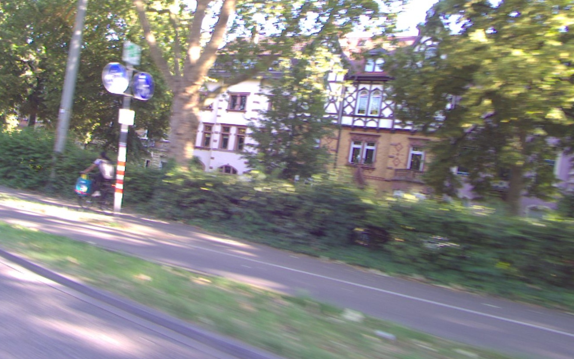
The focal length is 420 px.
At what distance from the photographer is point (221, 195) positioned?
10535mm

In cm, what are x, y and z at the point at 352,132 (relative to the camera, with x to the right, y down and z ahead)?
(524, -366, 3509)

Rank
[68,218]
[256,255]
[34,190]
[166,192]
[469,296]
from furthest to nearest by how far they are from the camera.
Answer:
1. [34,190]
2. [166,192]
3. [68,218]
4. [256,255]
5. [469,296]

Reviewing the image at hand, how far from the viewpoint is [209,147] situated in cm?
4048

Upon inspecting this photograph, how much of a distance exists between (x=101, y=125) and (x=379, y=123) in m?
20.7

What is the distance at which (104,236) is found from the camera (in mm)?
7580

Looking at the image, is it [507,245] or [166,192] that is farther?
[166,192]

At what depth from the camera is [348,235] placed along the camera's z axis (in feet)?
29.4

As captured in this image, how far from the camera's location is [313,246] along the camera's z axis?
9.16 m

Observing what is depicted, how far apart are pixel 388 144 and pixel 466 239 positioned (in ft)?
86.7

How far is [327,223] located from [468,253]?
285cm

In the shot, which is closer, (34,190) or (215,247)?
(215,247)

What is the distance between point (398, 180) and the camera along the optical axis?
106 ft

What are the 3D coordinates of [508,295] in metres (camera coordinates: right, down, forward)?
(3.74, 1.89, 7.65)

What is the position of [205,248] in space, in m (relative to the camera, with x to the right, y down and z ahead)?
(-1.57, 1.26, 7.97)

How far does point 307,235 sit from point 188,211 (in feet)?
10.6

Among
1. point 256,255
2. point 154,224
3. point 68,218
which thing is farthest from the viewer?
point 154,224

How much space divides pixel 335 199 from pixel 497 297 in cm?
326

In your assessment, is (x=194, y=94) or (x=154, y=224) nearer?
(x=154, y=224)

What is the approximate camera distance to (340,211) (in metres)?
8.96

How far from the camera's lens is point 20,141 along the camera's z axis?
46.2ft

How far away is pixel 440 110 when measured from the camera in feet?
59.6

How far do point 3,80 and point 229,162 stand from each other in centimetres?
1900
